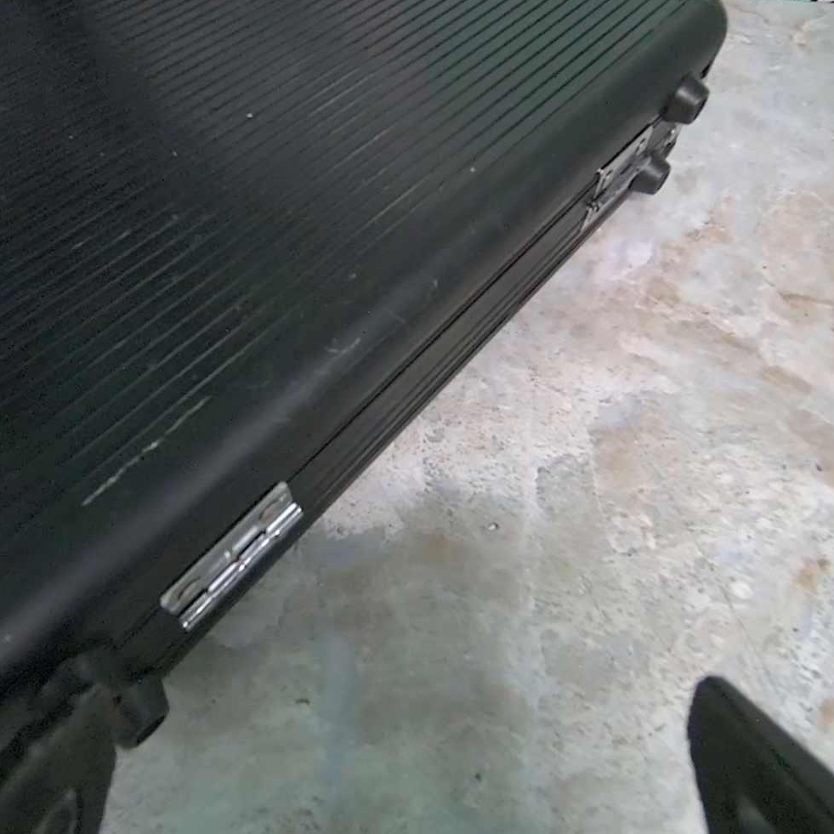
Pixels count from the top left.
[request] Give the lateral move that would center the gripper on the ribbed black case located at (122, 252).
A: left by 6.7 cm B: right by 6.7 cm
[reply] A
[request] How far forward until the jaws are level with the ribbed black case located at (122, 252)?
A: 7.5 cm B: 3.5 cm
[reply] A
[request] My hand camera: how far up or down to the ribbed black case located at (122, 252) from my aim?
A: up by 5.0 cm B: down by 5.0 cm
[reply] A
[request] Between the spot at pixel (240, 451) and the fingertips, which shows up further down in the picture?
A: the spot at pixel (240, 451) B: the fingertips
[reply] B
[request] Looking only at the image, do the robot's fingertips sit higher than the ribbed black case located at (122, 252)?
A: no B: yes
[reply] A
